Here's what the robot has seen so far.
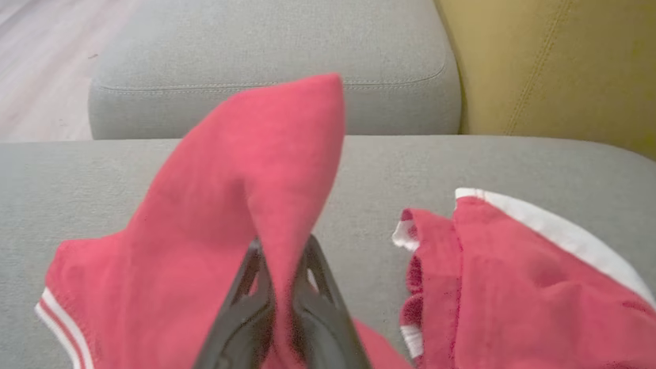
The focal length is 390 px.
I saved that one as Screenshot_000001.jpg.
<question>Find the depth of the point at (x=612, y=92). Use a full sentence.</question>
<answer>The image puts the point at (x=612, y=92) at a depth of 45.3 cm.</answer>
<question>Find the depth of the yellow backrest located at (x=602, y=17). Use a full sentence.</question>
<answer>Seen from the camera, the yellow backrest located at (x=602, y=17) lies at a depth of 41.2 cm.</answer>
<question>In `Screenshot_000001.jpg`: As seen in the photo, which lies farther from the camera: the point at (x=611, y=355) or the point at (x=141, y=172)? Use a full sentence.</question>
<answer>Out of the point at (x=611, y=355) and the point at (x=141, y=172), the one further from the camera is the point at (x=141, y=172).</answer>
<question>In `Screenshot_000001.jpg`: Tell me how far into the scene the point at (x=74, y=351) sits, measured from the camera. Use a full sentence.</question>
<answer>The point at (x=74, y=351) lies at roughly 18.5 cm from the camera.</answer>
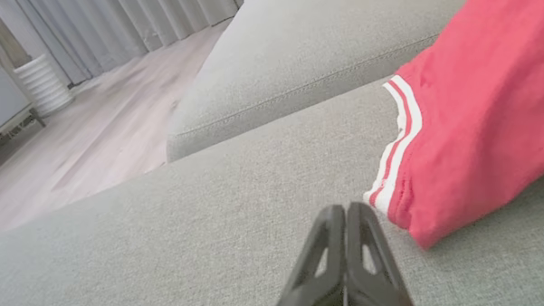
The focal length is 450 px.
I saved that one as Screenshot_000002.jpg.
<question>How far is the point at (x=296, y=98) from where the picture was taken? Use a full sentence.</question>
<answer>The distance between the lens and the point at (x=296, y=98) is 66.0 cm.</answer>
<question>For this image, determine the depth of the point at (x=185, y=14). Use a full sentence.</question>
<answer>Relative to the camera, the point at (x=185, y=14) sits at a depth of 395.6 cm.</answer>
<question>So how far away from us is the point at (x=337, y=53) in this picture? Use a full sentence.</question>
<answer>In camera coordinates, the point at (x=337, y=53) has a depth of 65.9 cm.</answer>
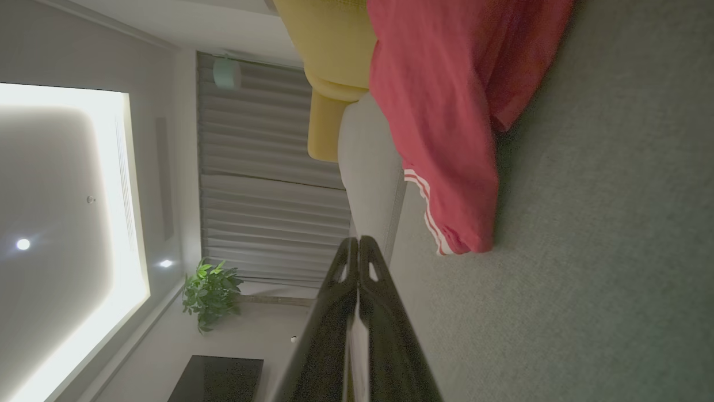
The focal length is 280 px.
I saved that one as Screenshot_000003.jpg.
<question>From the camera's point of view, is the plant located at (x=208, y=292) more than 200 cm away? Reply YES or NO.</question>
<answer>YES</answer>
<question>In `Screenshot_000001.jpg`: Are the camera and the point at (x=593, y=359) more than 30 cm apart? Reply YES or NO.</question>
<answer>NO</answer>
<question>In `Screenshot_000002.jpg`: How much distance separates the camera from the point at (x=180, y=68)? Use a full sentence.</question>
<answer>The depth of the point at (x=180, y=68) is 296.0 cm.</answer>
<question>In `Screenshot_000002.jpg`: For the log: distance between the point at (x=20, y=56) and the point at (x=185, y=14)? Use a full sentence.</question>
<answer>distance from the point at (x=20, y=56) to the point at (x=185, y=14) is roughly 125.4 cm</answer>
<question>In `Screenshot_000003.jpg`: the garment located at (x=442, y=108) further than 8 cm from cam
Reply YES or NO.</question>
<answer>YES</answer>
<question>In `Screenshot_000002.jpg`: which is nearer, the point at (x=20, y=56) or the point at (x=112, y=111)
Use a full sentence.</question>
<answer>Of the point at (x=20, y=56) and the point at (x=112, y=111), the camera is closer to the point at (x=112, y=111).</answer>
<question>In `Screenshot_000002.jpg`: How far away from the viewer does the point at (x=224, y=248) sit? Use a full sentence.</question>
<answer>Judging by eye, the point at (x=224, y=248) is 28.8 cm from the camera.</answer>
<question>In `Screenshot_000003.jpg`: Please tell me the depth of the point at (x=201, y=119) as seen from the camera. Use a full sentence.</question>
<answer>The estimated depth of the point at (x=201, y=119) from the camera is 367.7 cm.</answer>
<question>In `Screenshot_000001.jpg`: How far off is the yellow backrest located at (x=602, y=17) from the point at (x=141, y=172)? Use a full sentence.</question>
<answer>The point at (x=141, y=172) and the yellow backrest located at (x=602, y=17) sit about 46.9 cm from each other.</answer>
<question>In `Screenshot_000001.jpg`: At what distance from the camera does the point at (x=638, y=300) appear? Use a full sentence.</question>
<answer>The point at (x=638, y=300) lies at roughly 22.9 cm from the camera.</answer>
